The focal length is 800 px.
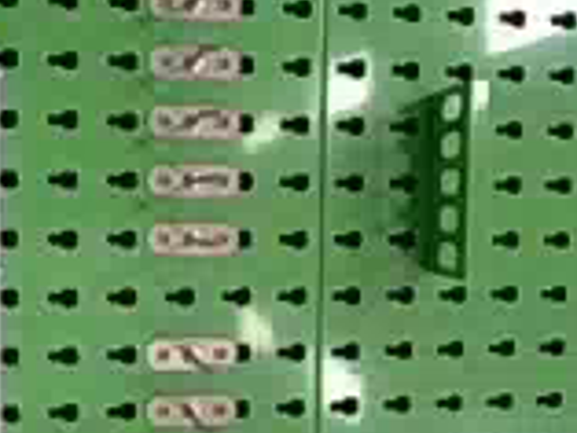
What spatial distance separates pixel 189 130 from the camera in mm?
753

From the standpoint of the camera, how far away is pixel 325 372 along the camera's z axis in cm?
79.1

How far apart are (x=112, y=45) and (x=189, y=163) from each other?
0.131 meters

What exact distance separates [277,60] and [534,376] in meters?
0.415

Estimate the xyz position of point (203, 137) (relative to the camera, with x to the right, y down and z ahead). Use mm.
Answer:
(-82, -75, 757)

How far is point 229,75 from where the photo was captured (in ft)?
2.508

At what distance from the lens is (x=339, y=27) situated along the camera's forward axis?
79.3cm

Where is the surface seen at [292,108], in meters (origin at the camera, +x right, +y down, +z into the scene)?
(0.000, -0.104, 0.780)

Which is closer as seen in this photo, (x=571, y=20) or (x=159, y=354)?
(x=159, y=354)

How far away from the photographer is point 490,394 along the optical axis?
2.740 ft

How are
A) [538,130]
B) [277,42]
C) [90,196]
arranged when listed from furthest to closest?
[538,130] → [277,42] → [90,196]

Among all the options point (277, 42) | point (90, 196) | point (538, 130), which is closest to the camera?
point (90, 196)

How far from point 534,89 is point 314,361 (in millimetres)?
351

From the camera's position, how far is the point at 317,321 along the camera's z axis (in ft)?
2.585

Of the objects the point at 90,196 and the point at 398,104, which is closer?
the point at 90,196

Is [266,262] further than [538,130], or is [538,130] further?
[538,130]

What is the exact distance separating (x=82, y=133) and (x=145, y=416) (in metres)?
0.277

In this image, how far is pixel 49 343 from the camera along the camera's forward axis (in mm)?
721

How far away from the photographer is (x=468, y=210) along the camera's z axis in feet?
2.424

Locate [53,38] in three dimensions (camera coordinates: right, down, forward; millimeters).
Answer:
(-219, -166, 723)

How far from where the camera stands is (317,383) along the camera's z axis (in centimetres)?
78.9

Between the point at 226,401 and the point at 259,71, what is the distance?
0.320 meters

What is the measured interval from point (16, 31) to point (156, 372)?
13.64 inches
